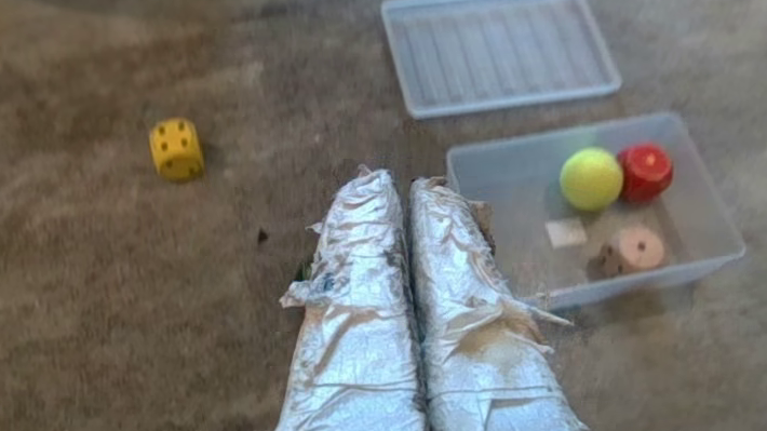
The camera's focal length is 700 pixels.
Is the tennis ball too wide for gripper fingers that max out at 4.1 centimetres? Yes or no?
Yes.
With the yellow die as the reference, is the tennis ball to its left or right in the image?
Right.
